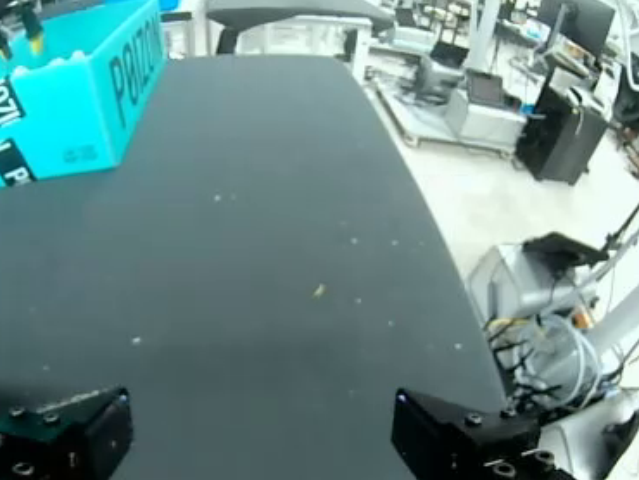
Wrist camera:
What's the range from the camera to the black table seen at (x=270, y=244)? 35.4 cm or so.
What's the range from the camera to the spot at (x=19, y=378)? 21.5 cm or so.
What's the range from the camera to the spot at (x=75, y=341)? 25.2 cm or so.
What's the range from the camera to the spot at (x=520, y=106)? 190.8 cm or so.
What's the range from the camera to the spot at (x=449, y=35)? 323.4 cm or so.
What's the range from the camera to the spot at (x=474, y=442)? 6.6 cm or so.
